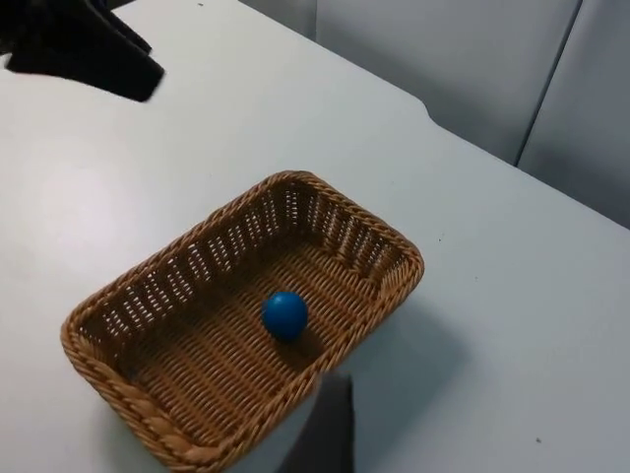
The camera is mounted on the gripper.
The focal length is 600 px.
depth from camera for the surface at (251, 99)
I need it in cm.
83.1 centimetres

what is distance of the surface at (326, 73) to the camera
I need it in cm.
88.0 centimetres

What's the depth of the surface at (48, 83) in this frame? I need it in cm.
83.0 centimetres

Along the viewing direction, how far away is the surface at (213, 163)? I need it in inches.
29.2 inches

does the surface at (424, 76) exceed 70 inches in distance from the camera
no

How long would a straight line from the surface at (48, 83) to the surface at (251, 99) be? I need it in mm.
278 millimetres

